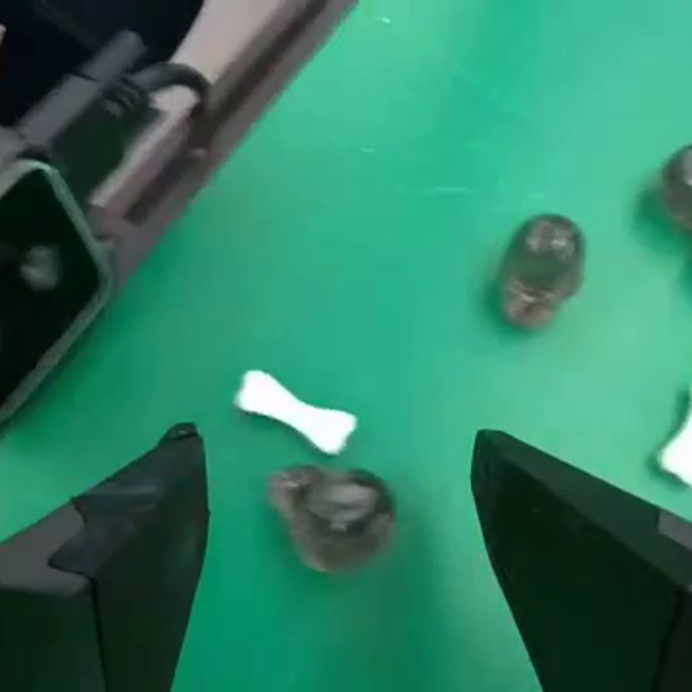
the scattered skulls at (333, 516) from gripper fingertips:
2.2 centimetres
